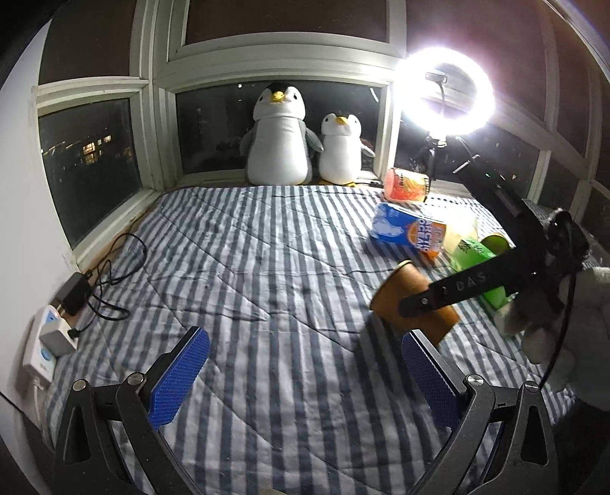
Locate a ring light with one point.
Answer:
(444, 88)

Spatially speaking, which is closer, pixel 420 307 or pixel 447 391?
pixel 447 391

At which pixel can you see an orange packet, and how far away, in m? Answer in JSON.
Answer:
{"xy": [404, 185], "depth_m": 0.501}

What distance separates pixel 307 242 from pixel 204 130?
557 millimetres

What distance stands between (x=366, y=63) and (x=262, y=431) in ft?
2.590

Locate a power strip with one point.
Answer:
(42, 365)

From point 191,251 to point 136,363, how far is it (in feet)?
0.694

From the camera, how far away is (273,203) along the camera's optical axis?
51.0cm

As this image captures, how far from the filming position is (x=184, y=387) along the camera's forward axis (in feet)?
0.263

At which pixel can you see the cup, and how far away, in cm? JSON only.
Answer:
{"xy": [402, 283], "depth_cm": 22.5}

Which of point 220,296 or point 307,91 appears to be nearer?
point 220,296

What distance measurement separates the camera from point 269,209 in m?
0.490

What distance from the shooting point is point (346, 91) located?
572mm

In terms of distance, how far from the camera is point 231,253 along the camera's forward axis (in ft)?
1.177

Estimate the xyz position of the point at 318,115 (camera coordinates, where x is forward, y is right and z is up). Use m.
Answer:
(0.619, 0.036, 0.437)

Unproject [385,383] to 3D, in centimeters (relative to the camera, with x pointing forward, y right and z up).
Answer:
(19.9, 7.7, -12.2)

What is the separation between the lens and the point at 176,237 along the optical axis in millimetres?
395

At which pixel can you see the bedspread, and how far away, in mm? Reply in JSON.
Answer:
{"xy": [267, 267], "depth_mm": 337}

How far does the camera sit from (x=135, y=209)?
52.3cm

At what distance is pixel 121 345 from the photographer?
0.675 feet

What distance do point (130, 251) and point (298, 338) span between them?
1.176ft

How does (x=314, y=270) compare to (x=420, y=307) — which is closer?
(x=420, y=307)
